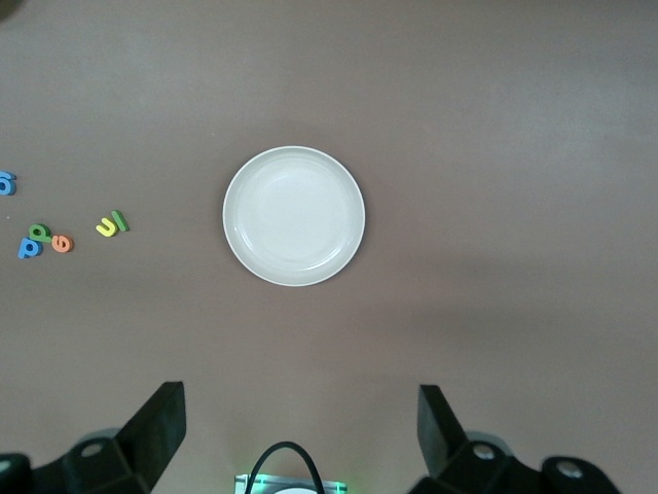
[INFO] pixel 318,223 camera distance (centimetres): 58
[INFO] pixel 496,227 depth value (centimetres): 59
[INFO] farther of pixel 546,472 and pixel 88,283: pixel 88,283
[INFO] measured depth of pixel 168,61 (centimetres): 53
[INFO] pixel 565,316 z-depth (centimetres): 62
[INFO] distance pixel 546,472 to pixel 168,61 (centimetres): 60
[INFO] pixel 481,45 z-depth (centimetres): 53
